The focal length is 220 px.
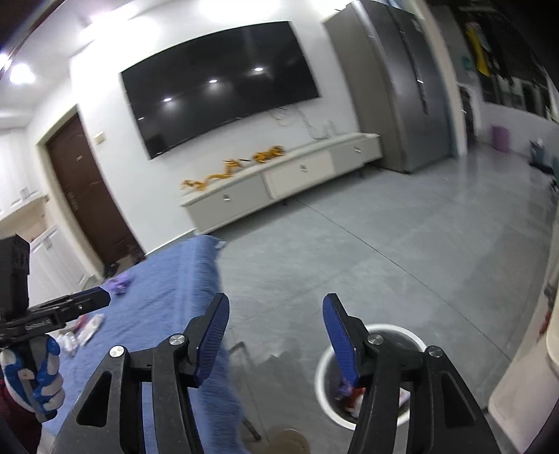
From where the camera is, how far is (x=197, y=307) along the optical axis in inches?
14.37

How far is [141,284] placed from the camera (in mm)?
507

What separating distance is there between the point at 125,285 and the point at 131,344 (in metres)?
0.254

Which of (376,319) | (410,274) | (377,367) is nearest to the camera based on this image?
(377,367)

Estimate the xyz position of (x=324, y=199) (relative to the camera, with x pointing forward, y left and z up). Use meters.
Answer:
(1.663, -0.384, 0.347)

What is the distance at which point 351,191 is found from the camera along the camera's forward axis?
164.3 cm

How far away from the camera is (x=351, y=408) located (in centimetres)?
38.3

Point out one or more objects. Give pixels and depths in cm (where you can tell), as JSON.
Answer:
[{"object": "cloth", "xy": [167, 290], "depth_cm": 44.3}, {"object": "bin", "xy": [384, 330]}, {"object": "purple wrapper", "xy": [118, 285], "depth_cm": 48.5}]

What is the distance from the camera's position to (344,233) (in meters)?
1.221

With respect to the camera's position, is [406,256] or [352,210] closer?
[406,256]

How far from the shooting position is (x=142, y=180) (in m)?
1.466

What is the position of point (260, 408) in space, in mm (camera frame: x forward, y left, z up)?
(555, 52, -546)

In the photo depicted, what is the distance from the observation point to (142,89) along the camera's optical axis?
42.49 inches

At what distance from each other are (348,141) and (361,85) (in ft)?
2.024

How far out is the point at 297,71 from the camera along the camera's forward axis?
1395 millimetres

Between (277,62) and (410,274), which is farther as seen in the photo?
(277,62)

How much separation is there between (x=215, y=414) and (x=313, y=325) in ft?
2.088

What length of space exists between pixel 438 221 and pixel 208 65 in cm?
193.3
